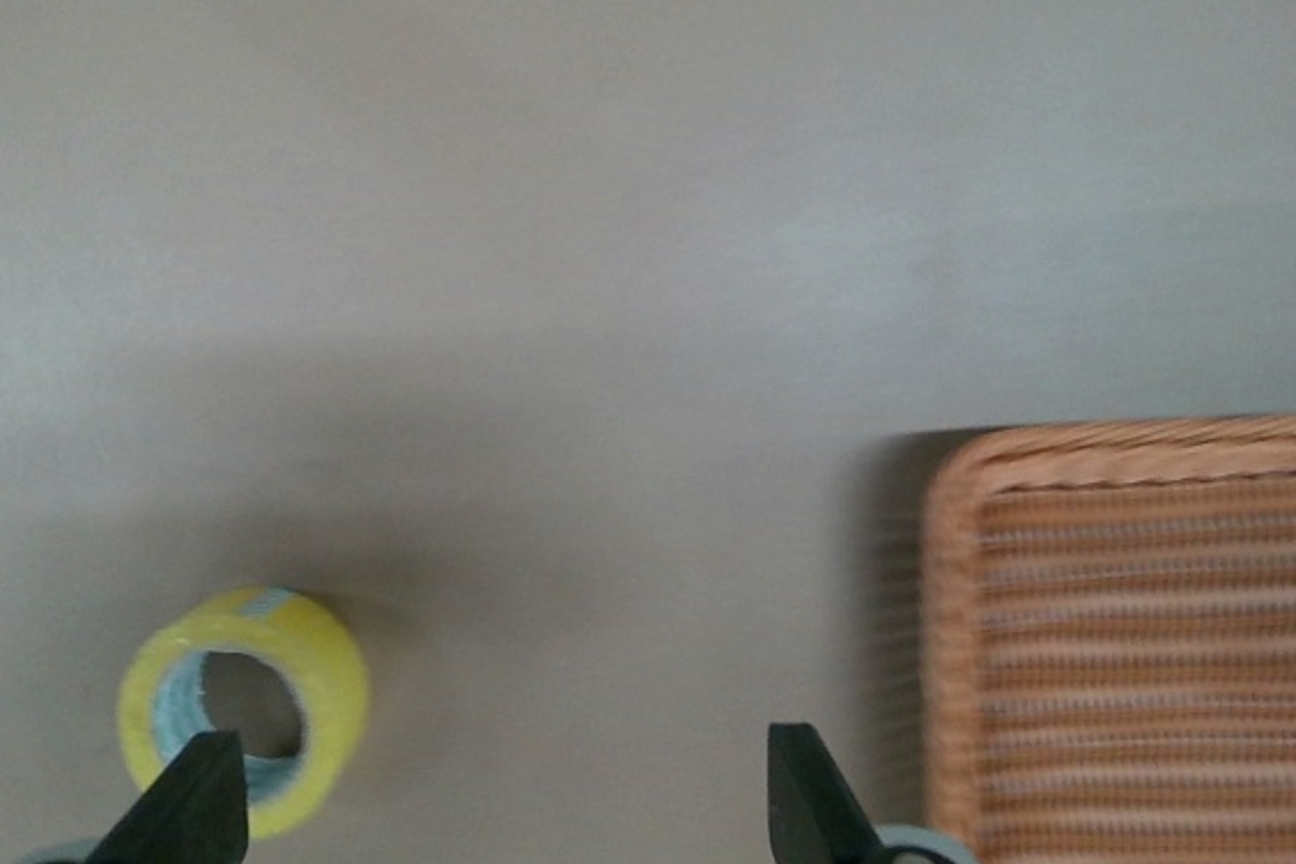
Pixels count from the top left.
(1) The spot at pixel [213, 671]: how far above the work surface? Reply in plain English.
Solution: Measured up from the work surface, the spot at pixel [213, 671] is at 15 mm.
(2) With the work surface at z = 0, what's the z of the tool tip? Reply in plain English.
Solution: The tool tip's height over the work surface is 275 mm.
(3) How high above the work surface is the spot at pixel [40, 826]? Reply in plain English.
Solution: Measured up from the work surface, the spot at pixel [40, 826] is at 0 mm.
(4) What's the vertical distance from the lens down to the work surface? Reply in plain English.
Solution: The lens's height over the work surface is 432 mm.
